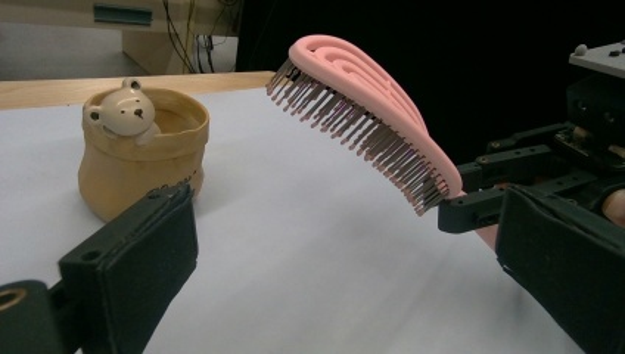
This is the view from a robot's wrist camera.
Quick one: how much further out is the spot at (600, 208) than the brush at pixel (369, 111) (cm)? -> 2.3 centimeters
Note to self: check how much farther the spot at (469, 329) is from the camera than the pot at pixel (139, 151). (Unit: cm) -> 6.3 centimeters
What's the z-distance of the spot at (621, 127) from the camera (cm)? -> 18.0 centimeters
Now determine: the spot at (109, 83) or the spot at (80, 49), which is farther from the camera? -> the spot at (80, 49)
